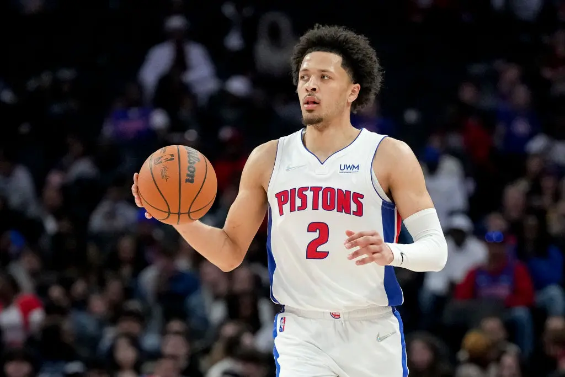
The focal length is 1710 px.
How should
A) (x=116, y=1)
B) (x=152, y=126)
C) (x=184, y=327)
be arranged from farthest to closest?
(x=116, y=1), (x=152, y=126), (x=184, y=327)

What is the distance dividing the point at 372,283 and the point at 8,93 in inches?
701

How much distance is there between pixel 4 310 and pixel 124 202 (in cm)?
340

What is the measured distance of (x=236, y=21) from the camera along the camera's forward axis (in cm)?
2787

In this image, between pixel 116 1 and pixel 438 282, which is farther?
pixel 116 1

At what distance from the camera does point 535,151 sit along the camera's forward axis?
22.8 meters

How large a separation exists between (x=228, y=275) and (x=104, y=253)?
2195 millimetres

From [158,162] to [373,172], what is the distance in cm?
123

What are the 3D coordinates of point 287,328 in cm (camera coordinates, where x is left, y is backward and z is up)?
(-3, -964, -79)

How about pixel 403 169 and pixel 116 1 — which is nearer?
pixel 403 169

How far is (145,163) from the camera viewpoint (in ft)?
31.4

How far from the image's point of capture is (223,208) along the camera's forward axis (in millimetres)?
21328

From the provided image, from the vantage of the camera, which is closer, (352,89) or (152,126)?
(352,89)

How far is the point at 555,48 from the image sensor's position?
2631 centimetres

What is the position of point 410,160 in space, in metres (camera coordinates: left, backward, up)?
(-0.72, -9.66, 0.16)

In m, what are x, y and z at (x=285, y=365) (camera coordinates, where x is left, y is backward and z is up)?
(-0.02, -9.33, -0.97)

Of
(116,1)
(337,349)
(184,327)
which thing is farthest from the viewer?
(116,1)

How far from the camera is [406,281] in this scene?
1881 centimetres

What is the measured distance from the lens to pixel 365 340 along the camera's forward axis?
30.7 feet

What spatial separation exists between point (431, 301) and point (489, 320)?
1729 millimetres

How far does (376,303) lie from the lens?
9531mm

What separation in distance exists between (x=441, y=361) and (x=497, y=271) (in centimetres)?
278

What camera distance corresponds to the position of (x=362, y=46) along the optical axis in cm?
1048
